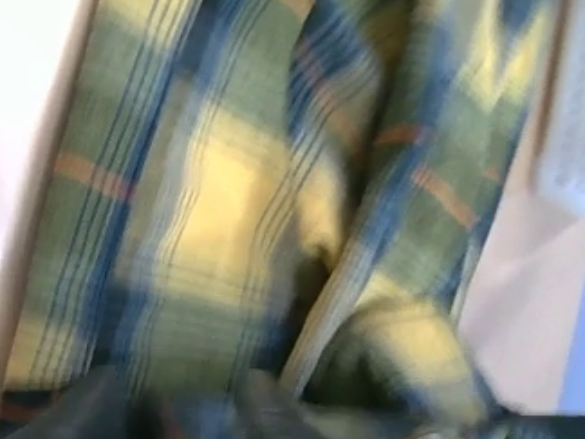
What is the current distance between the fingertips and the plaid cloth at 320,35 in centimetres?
I'd put it at 13.2 cm.
